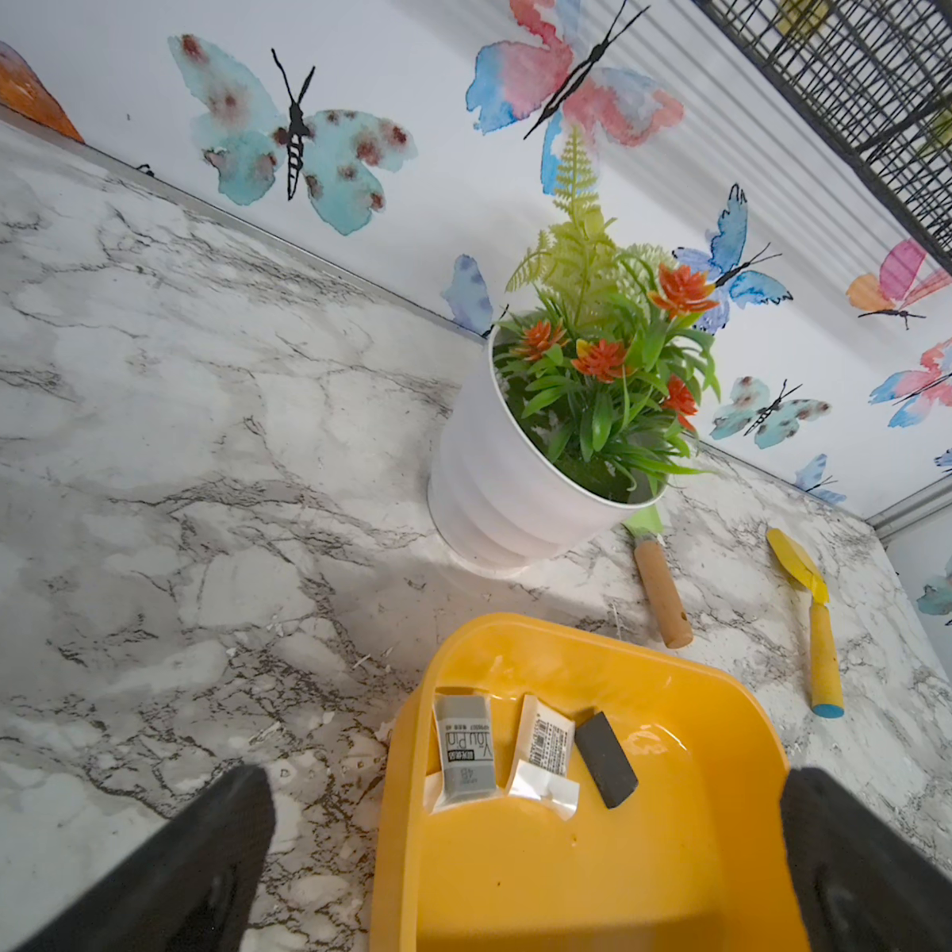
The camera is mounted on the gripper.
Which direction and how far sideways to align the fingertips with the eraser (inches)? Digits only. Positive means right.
+1.8

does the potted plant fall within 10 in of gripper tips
Yes.

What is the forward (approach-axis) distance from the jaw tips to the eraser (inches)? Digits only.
6.3

